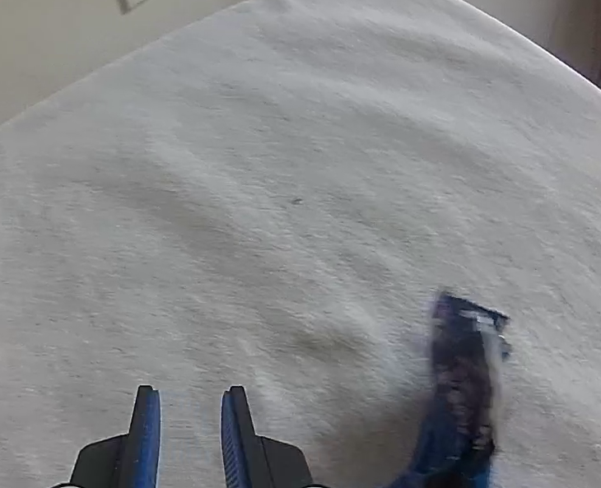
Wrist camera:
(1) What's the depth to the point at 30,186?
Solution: 30.7 cm
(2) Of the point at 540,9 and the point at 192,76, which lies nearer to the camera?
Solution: the point at 192,76
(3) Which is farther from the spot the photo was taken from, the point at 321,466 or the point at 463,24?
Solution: the point at 463,24
